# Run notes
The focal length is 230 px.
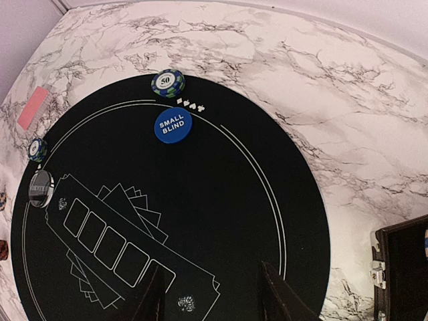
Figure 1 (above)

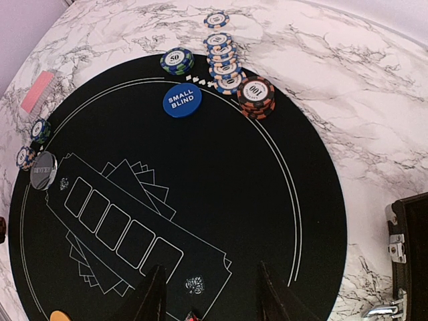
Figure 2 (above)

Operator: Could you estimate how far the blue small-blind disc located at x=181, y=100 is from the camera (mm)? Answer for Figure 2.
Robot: 268 millimetres
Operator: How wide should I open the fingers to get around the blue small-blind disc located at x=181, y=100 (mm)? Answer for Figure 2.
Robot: 49 millimetres
